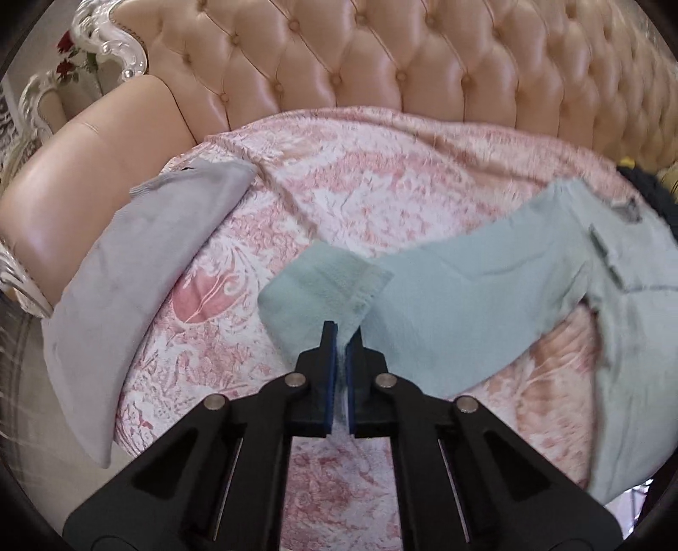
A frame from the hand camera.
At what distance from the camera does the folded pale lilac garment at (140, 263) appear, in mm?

203

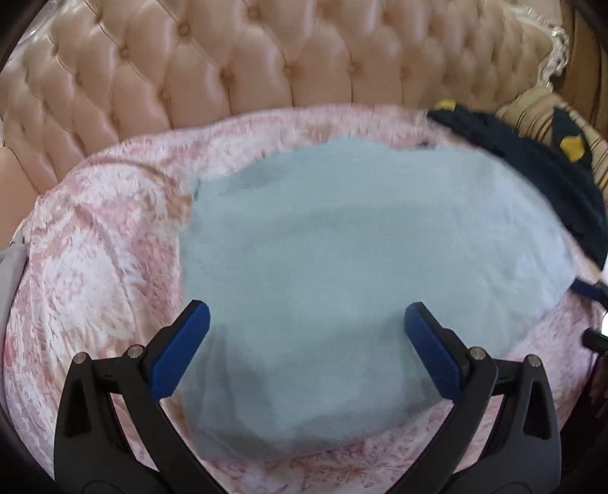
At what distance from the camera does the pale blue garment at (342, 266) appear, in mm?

156

